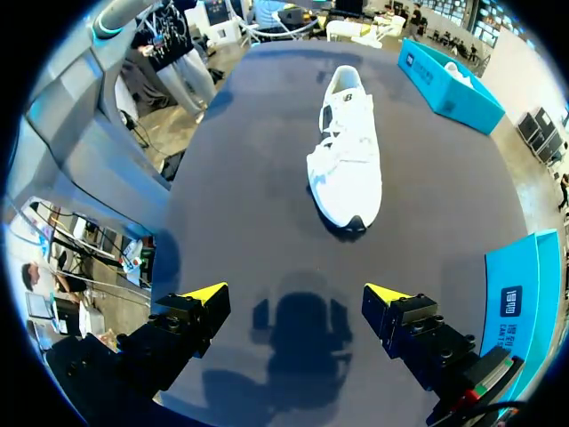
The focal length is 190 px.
**Question:** Compute the depth of the surface at 357,310 in camera coordinates.
A) 23 centimetres B) 47 centimetres
**Answer:** A

**Question:** Distance from camera to the surface at 339,333 minus distance to the surface at 378,292: what is it?
A) 23 centimetres B) 13 centimetres
**Answer:** B

**Question:** How much farther away does the surface at 208,148 sit than the surface at 282,358?
A) 37 centimetres B) 14 centimetres C) 23 centimetres
**Answer:** B

**Question:** Check which of the surface at 207,100 and the surface at 412,111 is farther from the camera.
A) the surface at 207,100 B) the surface at 412,111
**Answer:** A

**Question:** What's the straight distance from the surface at 378,292 over to the surface at 412,111?
A) 34 centimetres B) 50 centimetres
**Answer:** B

**Question:** Distance between the surface at 208,148 and the surface at 357,310 please
A) 21 centimetres B) 11 centimetres C) 41 centimetres
**Answer:** C

**Question:** Work out how far the surface at 207,100 is from the surface at 339,333.
A) 706 centimetres B) 191 centimetres C) 367 centimetres D) 99 centimetres
**Answer:** B

